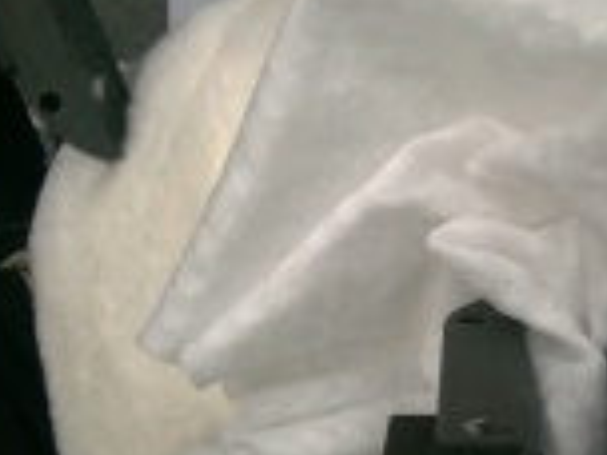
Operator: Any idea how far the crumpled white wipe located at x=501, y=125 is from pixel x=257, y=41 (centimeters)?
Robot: approx 4.4 cm
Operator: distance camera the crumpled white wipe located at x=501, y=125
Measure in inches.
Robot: The camera is 3.7 in from the crumpled white wipe located at x=501, y=125.
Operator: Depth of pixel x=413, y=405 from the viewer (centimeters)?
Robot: I'd estimate 10.7 cm.
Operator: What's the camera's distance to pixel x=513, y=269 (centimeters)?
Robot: Depth: 9.1 cm.
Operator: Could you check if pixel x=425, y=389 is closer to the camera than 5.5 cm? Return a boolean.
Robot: false
